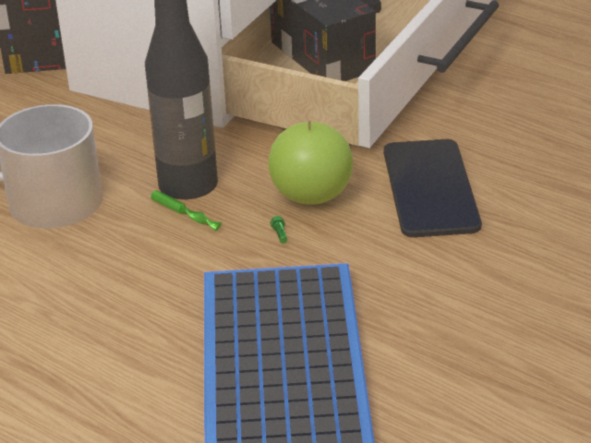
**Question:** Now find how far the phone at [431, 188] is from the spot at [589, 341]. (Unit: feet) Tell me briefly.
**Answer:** The direct distance between the spot at [589, 341] and the phone at [431, 188] works out to 0.8ft.

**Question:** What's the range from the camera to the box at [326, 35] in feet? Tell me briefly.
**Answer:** From where the picture was taken, the box at [326, 35] is about 4.7ft away.

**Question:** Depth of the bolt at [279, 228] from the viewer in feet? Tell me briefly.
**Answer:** In this image, the depth of the bolt at [279, 228] is roughly 4.2ft.

